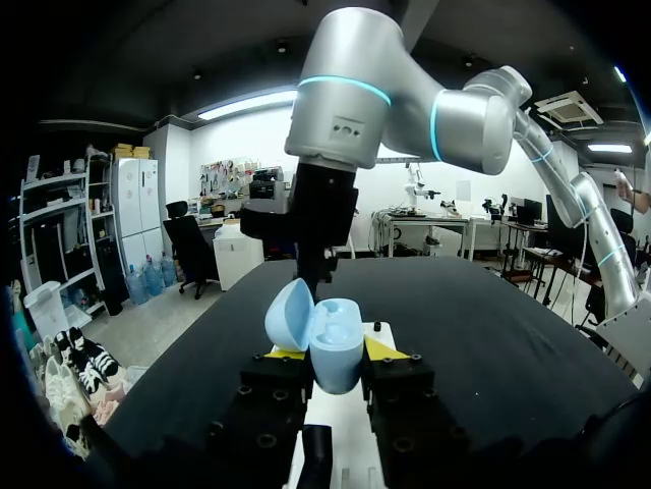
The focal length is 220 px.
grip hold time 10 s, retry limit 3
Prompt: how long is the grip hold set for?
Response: 10 s

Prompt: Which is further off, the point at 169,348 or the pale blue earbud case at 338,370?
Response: point at 169,348

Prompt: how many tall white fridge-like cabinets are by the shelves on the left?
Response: just one

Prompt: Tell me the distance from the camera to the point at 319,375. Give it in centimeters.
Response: 9.3

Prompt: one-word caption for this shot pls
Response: Robotics

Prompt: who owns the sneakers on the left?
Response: can't tell from the photo

